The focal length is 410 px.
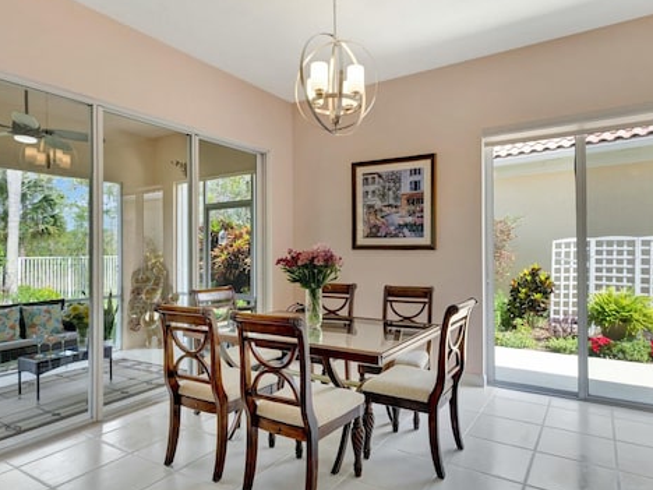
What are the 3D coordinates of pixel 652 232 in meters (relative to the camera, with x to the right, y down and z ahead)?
(2.63, -0.10, 3.10)

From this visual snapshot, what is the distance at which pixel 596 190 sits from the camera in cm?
331

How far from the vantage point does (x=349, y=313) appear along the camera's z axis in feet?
11.4

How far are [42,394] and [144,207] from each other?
1573mm

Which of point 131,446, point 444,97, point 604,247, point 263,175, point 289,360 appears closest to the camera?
point 289,360

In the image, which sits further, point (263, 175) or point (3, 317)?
point (263, 175)

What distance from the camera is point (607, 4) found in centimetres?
284

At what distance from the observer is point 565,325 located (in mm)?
3429

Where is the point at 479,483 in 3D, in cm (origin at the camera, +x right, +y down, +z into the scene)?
(83, 129, 211)

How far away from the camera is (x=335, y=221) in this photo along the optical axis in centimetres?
458

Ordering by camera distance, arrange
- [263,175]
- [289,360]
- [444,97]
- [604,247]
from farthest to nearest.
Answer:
[263,175], [444,97], [604,247], [289,360]

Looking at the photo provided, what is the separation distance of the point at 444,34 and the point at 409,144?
105 cm

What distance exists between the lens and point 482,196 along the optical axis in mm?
3678

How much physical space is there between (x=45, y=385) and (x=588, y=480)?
11.7 ft

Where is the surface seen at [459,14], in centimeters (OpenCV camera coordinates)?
(101, -173, 304)

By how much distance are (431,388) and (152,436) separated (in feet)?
6.38

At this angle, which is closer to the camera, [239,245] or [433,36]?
[433,36]

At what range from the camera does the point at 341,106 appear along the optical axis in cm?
251

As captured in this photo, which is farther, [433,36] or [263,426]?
[433,36]

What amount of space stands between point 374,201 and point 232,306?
179cm

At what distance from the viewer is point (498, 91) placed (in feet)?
11.8

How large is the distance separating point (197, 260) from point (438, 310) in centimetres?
236

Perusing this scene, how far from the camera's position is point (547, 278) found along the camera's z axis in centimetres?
351
